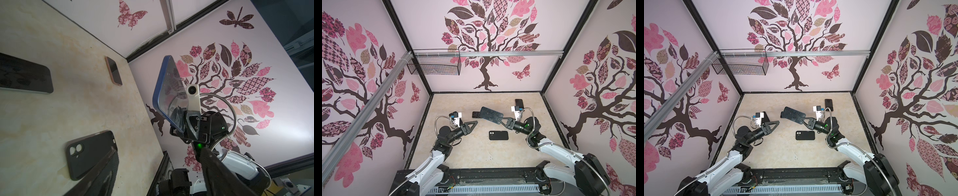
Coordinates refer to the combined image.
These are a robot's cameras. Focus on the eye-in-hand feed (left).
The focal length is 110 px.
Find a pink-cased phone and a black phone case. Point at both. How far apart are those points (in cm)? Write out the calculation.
Pink-cased phone: at (113, 71), depth: about 56.3 cm
Black phone case: at (92, 154), depth: about 28.7 cm
Difference in the image plane: about 26.3 cm
Depth difference = 56.3 - 28.7 = 27.6 cm
Distance = sqrt(difference in the image plane^2 + depth difference^2) = sqrt(26.3^2 + 27.6^2) = 38.1 cm
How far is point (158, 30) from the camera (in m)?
0.81
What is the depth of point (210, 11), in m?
0.78
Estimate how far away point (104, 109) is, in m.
0.40
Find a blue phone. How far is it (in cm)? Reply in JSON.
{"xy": [169, 94], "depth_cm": 14.1}
